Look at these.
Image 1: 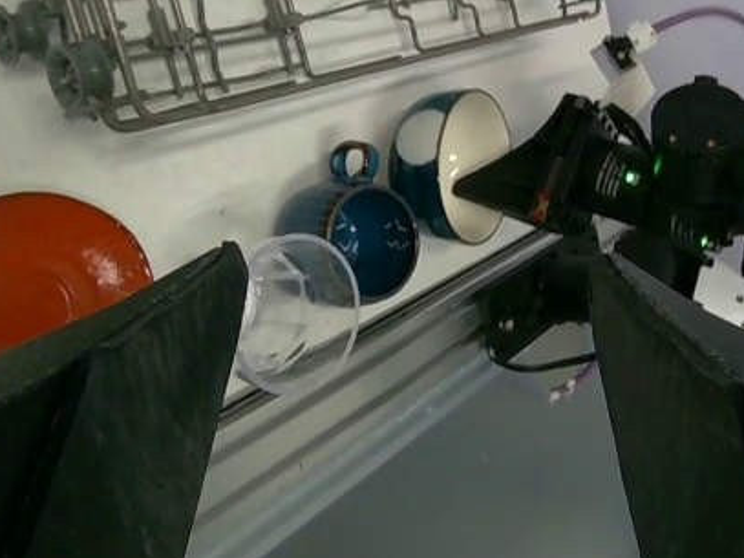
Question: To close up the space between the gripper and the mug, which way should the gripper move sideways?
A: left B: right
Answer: A: left

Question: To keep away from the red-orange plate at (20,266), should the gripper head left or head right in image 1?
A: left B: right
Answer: B: right

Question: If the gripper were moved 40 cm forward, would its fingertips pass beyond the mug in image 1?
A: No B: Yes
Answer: B: Yes

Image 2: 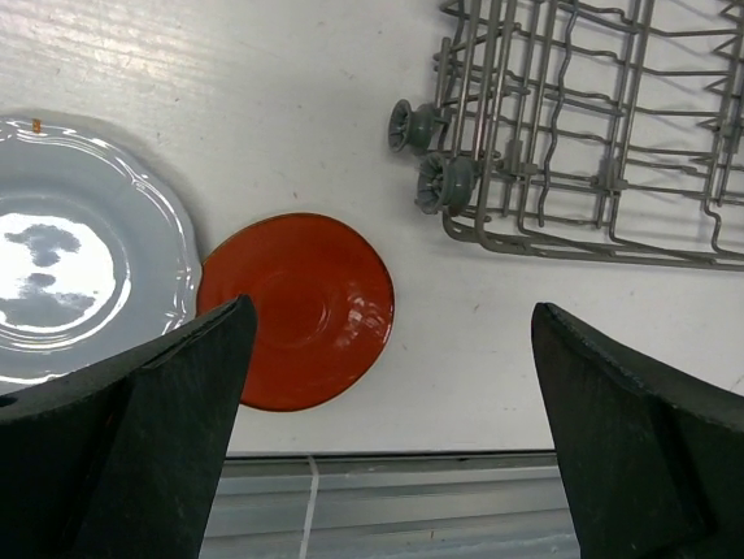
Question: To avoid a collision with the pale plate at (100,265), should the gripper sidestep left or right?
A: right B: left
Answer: A: right

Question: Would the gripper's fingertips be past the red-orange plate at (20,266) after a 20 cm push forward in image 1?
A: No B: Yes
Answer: B: Yes

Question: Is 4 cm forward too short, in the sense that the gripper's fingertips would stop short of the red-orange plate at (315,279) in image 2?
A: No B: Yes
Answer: B: Yes

